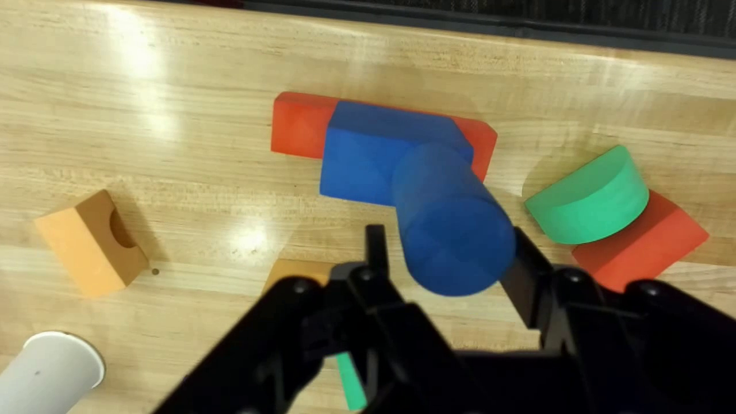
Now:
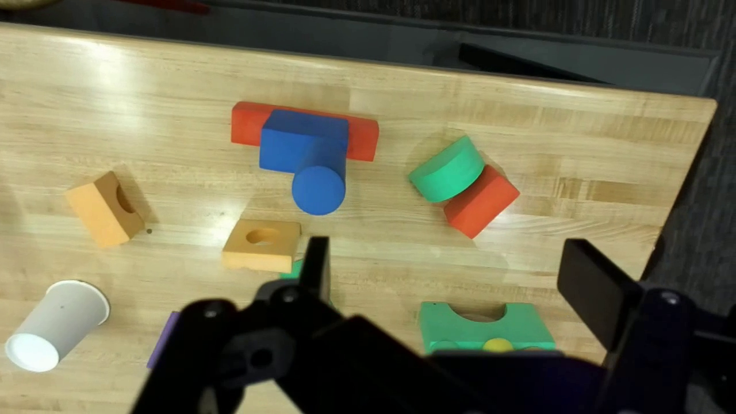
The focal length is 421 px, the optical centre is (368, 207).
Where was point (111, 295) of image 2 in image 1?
[107, 353]
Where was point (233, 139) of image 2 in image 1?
[274, 147]
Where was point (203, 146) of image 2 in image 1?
[230, 157]
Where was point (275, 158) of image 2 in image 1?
[347, 178]
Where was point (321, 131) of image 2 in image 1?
[423, 136]
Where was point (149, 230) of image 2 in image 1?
[155, 270]
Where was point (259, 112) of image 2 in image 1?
[314, 108]
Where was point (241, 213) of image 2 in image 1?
[280, 251]
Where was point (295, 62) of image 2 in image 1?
[369, 32]
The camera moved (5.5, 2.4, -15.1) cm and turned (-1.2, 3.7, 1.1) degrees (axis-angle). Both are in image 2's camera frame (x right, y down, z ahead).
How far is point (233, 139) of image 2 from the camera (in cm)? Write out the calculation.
Same point in image 1: (274, 147)
Lens distortion: small
With the camera's turn undone = (274, 147) rotated by (1.2, -3.7, -1.1) degrees = (243, 139)
Shift in x = 243 - 233 = 10 px
Pixels from centre = 243 - 368 = -125 px
Depth = (focal length * move right - pixels from centre * move ahead) / shift = (421 * 5.5 - (-125) * (-15.1)) / 10 = (2315.5 - 1887.5) / 10 = 428 / 10 = 42.8 cm
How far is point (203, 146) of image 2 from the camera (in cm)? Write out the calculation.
Same point in image 1: (230, 157)
Lens distortion: small
With the camera's turn undone = (230, 157) rotated by (1.2, -3.7, -1.1) degrees = (198, 150)
Shift in x = 198 - 203 = -5 px, too small to triangulate
Depth ~ 47.3 cm
